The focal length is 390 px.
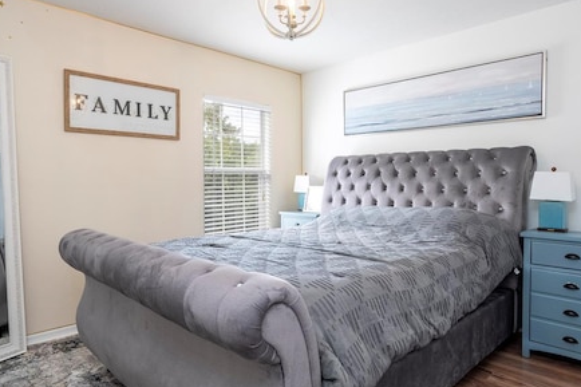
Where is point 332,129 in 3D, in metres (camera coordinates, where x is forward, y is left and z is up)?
(4.49, -0.46, 0.73)

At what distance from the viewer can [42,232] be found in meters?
2.78

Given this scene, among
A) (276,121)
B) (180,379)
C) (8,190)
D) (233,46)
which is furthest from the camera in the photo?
(276,121)

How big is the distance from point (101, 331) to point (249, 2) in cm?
239

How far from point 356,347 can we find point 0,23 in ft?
10.00

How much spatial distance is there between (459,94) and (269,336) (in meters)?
3.09

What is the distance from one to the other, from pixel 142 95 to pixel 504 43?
3.02m

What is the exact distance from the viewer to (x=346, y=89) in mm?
4318

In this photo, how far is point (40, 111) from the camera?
109 inches

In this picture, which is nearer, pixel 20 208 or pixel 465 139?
pixel 20 208

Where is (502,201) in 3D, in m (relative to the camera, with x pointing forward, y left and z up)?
(3.06, -1.56, -0.06)

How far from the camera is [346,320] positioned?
1.49 metres

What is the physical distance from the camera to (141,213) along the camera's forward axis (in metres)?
3.34

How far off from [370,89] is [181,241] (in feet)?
8.41

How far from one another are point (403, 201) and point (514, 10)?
1.68 metres

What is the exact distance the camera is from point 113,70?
314 centimetres

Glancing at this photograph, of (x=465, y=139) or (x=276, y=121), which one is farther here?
(x=276, y=121)

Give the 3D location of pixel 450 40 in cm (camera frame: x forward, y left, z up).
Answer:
(358, -139, 135)

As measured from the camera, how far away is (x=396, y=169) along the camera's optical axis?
12.0 feet

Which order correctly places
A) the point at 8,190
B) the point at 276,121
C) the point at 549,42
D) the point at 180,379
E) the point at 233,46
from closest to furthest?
the point at 180,379 → the point at 8,190 → the point at 549,42 → the point at 233,46 → the point at 276,121

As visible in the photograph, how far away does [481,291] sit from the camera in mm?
2425

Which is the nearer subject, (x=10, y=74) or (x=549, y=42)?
(x=10, y=74)

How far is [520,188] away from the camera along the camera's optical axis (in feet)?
9.93
